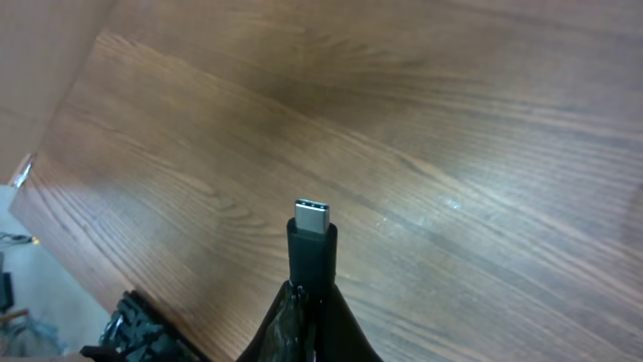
[request] Determine the distance from point (562, 235) to point (129, 182). Give it in mm. Leave out the unit.
[reply] 633
[request] Determine the distance from point (599, 62) to point (310, 226). Give it in mm. Leave out the unit.
[reply] 429
[request] Determine the distance from point (220, 151) to point (472, 232). Give it in mm. Leave out the unit.
[reply] 373
[request] Need to know how much deeper point (221, 301) is than point (562, 235). Give it in mm. Leave out the unit.
[reply] 127
[request] How far into the scene is point (599, 62), counting from the camera in mm? Leave out the unit.
[reply] 351
